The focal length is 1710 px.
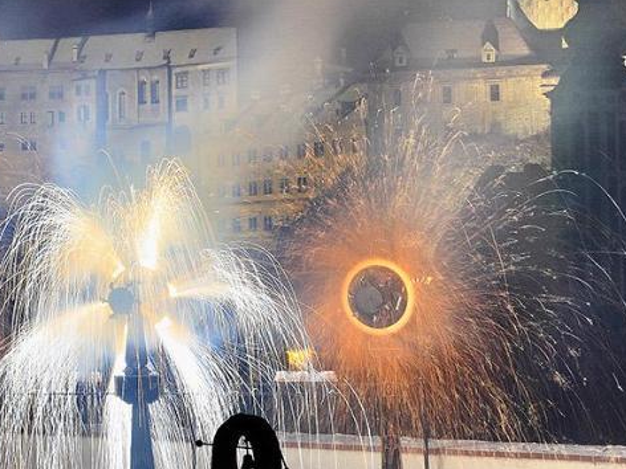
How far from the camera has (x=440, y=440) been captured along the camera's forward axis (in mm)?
22664

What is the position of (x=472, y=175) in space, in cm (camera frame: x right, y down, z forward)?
(264, -98, 2865)

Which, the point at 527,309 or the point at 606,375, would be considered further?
the point at 606,375

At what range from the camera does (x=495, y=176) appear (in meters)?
67.4

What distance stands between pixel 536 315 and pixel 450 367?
428 inches

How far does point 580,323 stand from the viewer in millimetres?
53644

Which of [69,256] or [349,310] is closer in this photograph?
[349,310]

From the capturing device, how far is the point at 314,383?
35.8m

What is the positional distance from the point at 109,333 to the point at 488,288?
7.18 meters

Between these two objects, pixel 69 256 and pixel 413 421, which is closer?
pixel 413 421

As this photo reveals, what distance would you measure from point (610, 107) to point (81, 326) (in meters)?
54.2

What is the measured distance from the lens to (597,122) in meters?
76.1

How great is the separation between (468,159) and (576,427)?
82.5 ft

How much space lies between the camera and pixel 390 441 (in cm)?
2097

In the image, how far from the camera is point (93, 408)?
2738 centimetres

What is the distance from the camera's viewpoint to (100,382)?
25.3 m

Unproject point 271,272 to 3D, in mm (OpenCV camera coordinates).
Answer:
(-749, 674, 30521)

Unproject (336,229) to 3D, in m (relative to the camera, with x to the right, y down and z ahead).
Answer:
(0.30, -0.06, 22.76)

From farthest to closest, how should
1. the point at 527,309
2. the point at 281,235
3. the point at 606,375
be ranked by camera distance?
the point at 281,235, the point at 606,375, the point at 527,309

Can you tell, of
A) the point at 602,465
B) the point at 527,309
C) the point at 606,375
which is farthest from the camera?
the point at 606,375

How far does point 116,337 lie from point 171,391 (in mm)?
2697

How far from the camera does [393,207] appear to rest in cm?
2256

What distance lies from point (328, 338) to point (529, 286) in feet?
24.4
